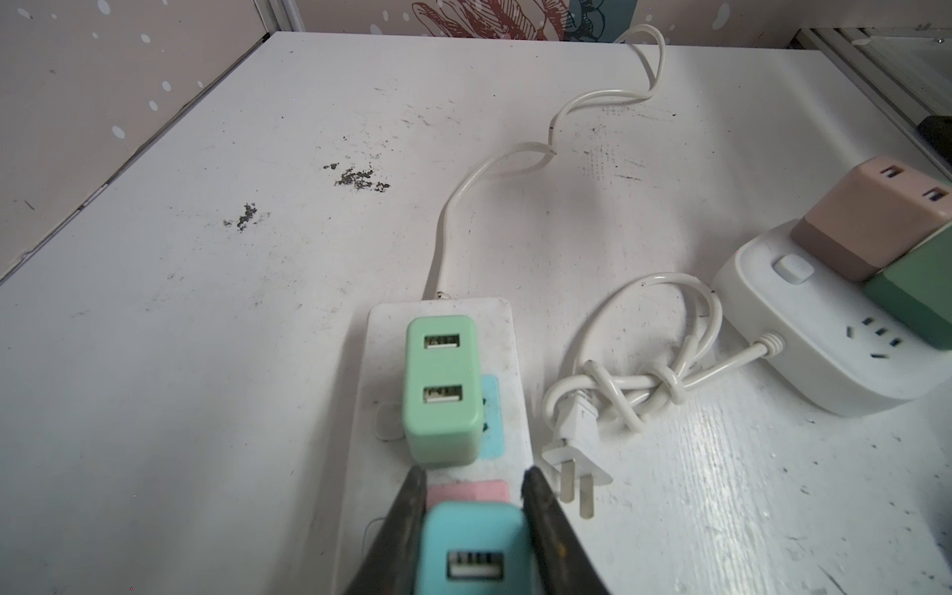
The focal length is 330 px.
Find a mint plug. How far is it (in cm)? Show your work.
Location: (440, 386)
Edge pixels: (403, 393), (481, 389)
Size in the image = √((481 - 403)² + (393 - 389)²) = 78 px
Physical size ≈ 2.5 cm
Depth = focal length × physical size / size in the image = 330 × 2.5 / 78 = 10.6 cm
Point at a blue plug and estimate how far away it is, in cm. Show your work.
Location: (471, 546)
Edge pixels: (420, 548), (531, 548)
Size in the image = 531 - 420 = 111 px
Physical size ≈ 2.4 cm
Depth = focal length × physical size / size in the image = 330 × 2.4 / 111 = 7.1 cm
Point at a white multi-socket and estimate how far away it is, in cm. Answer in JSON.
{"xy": [803, 330], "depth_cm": 16.9}
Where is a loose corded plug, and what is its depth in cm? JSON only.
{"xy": [571, 452], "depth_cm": 14.1}
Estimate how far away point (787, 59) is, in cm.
39.3
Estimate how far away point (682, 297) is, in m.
0.217
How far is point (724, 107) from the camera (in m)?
0.339
